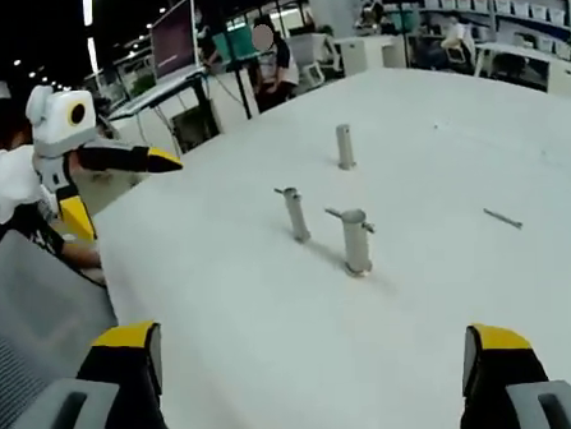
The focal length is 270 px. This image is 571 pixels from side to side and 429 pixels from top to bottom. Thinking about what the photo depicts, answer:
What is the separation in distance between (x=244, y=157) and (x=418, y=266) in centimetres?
39.0

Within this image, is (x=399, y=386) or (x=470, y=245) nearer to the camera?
(x=399, y=386)

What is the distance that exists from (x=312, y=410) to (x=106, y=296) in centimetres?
31.1

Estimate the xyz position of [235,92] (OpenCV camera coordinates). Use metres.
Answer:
(-0.426, -1.018, 2.084)

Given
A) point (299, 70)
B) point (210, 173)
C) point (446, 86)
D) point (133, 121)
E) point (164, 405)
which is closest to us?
point (164, 405)

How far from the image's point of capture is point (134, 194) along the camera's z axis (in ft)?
1.74

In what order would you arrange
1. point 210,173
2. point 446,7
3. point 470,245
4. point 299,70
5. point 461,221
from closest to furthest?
point 470,245, point 461,221, point 210,173, point 299,70, point 446,7

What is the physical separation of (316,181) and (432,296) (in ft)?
0.77

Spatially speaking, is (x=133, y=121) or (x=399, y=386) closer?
(x=399, y=386)

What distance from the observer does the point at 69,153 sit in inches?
9.16

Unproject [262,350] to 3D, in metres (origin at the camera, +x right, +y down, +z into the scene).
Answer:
(-0.020, 0.112, 0.204)

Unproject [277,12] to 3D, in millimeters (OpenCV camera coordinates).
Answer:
(-228, -4403, 4707)

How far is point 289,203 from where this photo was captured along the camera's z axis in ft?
0.87

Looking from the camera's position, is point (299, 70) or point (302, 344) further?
point (299, 70)

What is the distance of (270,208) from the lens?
14.18 inches

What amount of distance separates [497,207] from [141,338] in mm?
352

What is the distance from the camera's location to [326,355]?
0.19m

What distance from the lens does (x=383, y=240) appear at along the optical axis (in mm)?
265

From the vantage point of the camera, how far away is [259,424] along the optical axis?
15.2 cm

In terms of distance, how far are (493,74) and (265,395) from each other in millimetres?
4310

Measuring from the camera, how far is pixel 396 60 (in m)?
3.15

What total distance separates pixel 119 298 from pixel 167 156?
191 millimetres

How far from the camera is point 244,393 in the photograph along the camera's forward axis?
0.575ft
